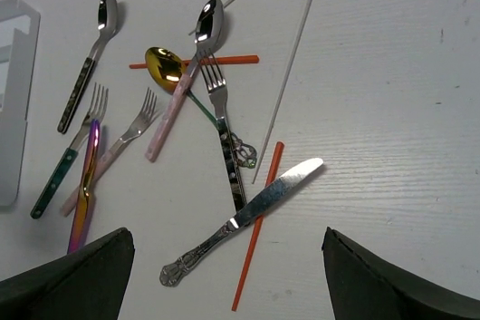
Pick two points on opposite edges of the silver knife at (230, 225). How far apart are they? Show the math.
Physical size ≈ 22.4 cm
Edge pixels: (161, 283), (311, 158)
Apparent size = √((311 - 161)² + (283 - 158)²) = 195 px
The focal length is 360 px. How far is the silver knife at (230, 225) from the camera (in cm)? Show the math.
Distance from the camera = focal length · physical size / apparent size = 360 · 22.4 / 195 = 41.4 cm
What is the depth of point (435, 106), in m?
0.337
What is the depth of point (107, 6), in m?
0.487
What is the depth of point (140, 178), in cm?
45.3
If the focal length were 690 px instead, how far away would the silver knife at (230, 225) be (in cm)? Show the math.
Distance from the camera = focal length · physical size / apparent size = 690 · 22.4 / 195 = 79.3 cm
